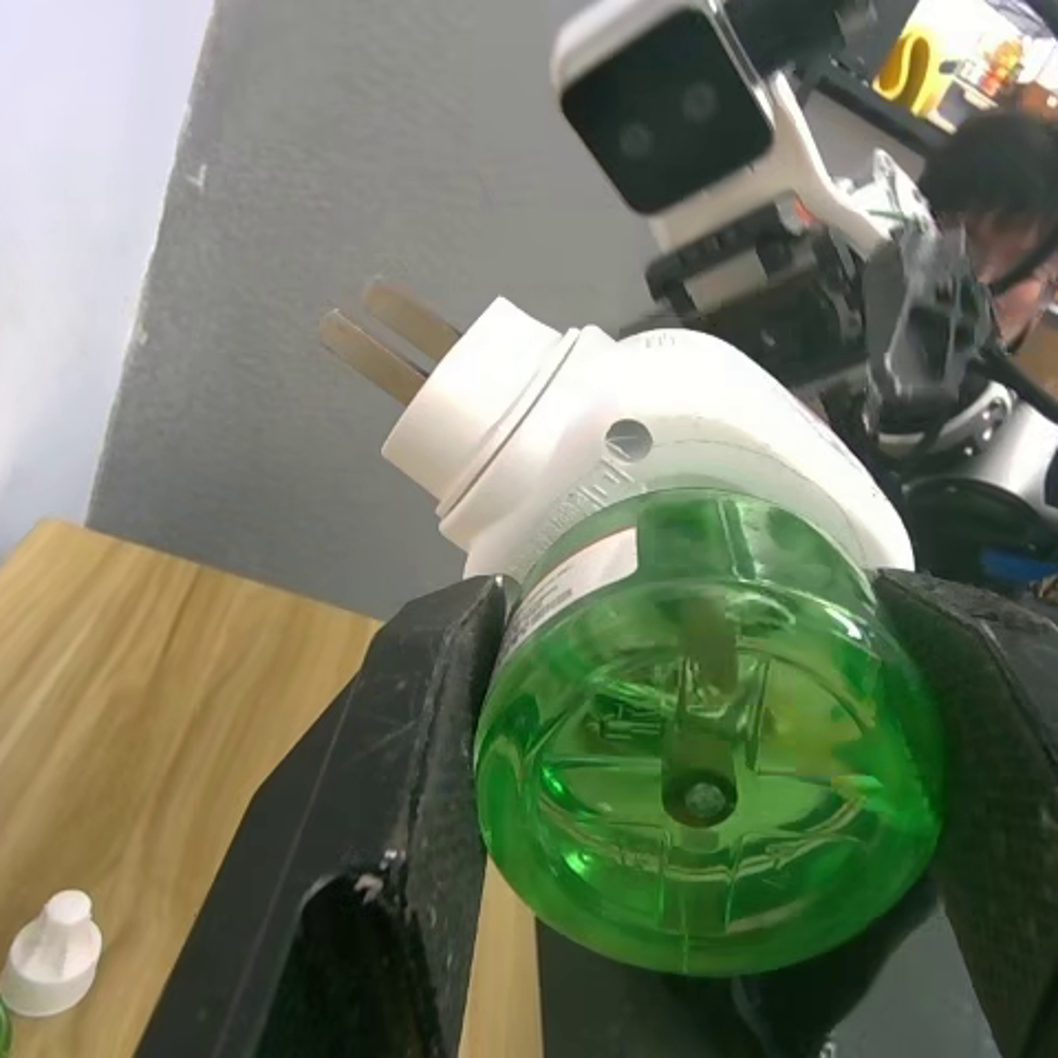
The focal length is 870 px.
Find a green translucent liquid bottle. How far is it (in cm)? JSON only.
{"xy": [710, 739], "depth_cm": 7.9}
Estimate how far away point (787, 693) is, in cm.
7.8
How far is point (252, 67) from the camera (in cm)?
55.6
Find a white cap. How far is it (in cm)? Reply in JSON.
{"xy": [54, 957], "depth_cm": 26.3}
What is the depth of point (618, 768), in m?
0.081
